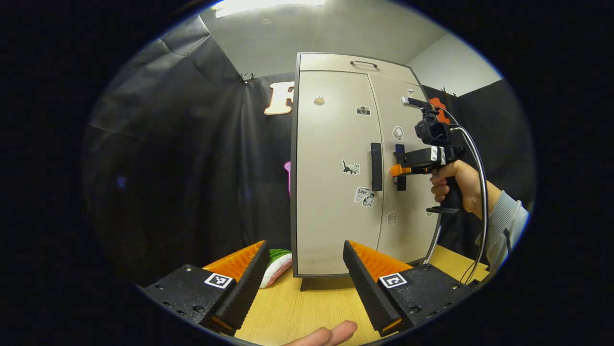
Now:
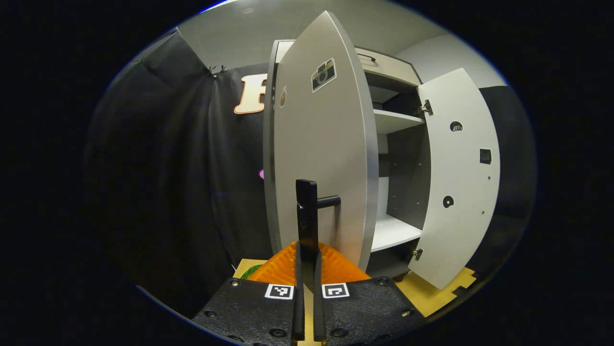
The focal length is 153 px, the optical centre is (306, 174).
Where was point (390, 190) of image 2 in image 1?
hidden
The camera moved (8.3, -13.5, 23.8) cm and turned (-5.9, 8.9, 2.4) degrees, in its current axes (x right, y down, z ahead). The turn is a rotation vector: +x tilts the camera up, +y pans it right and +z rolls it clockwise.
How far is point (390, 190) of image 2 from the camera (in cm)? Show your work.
In image 1: hidden, so can't triangulate
Depth ≈ 45.8 cm
